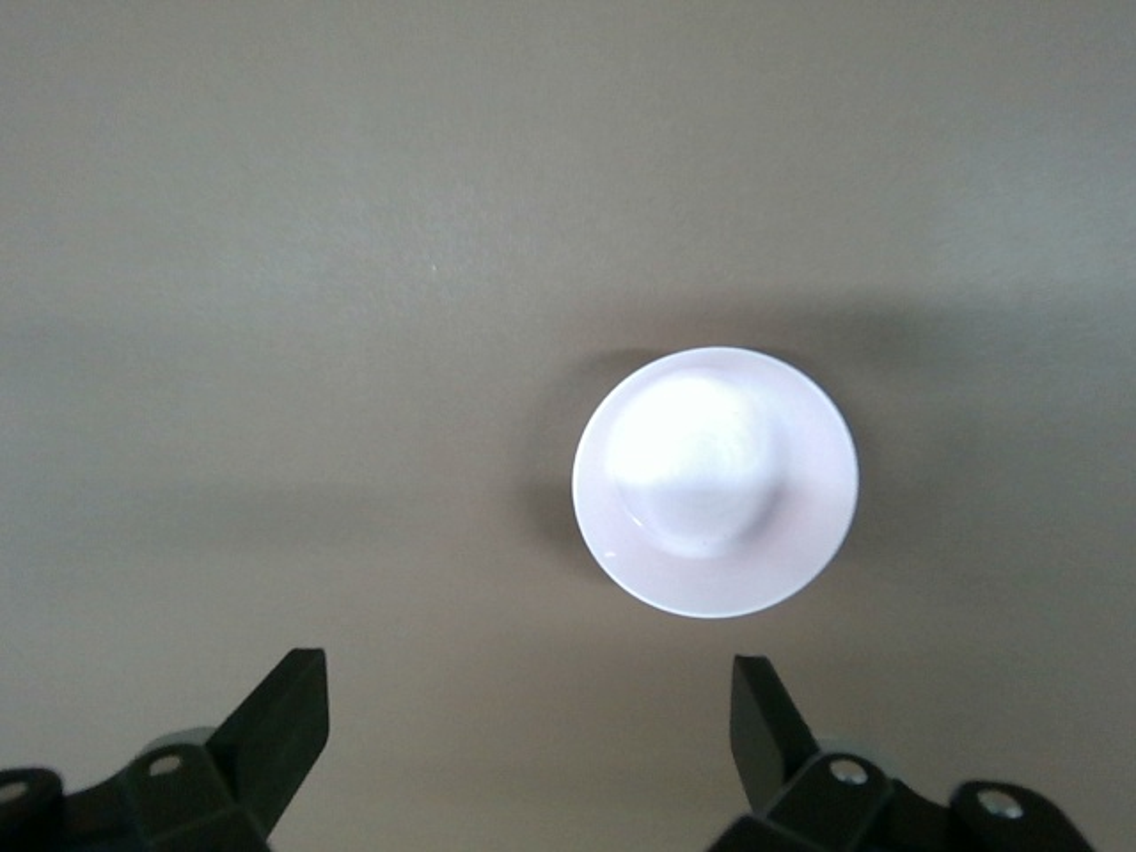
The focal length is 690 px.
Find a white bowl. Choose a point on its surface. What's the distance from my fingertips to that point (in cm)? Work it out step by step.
Where the fingertips would meet: at (530, 693), depth ~ 16.4 cm
White bowl: at (716, 480), depth ~ 32.6 cm
Ahead = object depth - fingertip depth = 32.6 - 16.4 = 16.2 cm
Right of the fingertips ~ 7.8 cm
Down from the fingertips ~ -4.0 cm
Total distance = sqrt(ahead**2 + right**2 + down**2) = sqrt(16.2**2 + 7.8**2 + (-4.0)**2) = 18.4 cm
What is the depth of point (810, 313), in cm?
31.5
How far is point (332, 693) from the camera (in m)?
0.363
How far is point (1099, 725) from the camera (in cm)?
34.0
